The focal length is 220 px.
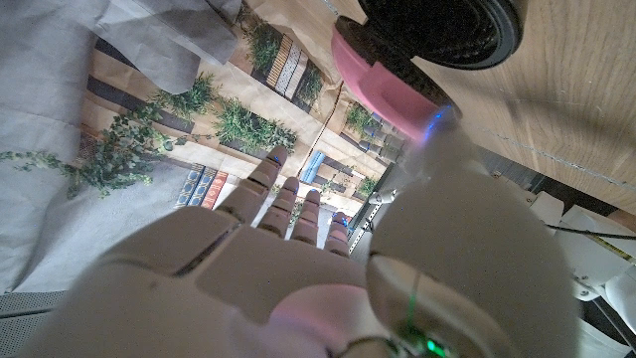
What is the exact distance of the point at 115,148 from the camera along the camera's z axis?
48.8cm

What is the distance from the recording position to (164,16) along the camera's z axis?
455mm

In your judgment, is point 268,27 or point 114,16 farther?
point 268,27

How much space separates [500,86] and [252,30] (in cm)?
50.3

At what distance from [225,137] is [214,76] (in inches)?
5.64

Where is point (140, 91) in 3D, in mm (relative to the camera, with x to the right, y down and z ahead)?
(-386, -186, 474)

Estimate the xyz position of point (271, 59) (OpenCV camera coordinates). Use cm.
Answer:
(-12.8, -30.0, 56.7)

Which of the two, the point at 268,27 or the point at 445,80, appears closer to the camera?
the point at 445,80

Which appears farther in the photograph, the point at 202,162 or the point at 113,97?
the point at 202,162

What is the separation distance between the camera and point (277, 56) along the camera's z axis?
0.572 meters

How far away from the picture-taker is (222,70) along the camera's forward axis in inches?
20.36

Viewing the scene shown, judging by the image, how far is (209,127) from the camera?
56.6cm

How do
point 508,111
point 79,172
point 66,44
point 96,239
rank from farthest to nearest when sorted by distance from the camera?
1. point 96,239
2. point 79,172
3. point 66,44
4. point 508,111

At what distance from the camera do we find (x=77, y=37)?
1.349ft

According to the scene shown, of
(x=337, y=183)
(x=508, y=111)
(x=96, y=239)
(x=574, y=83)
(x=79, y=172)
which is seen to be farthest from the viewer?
(x=337, y=183)

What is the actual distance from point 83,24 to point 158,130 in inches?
7.70

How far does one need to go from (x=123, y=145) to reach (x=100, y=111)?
0.229 feet

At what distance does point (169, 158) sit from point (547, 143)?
2.539 ft

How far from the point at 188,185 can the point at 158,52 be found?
0.296 meters

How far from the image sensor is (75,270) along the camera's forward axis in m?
0.580

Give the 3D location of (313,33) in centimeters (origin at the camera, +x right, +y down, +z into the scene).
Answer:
(-2.0, -33.6, 52.7)

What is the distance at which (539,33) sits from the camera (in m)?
0.173

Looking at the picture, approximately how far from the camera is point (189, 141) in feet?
1.828
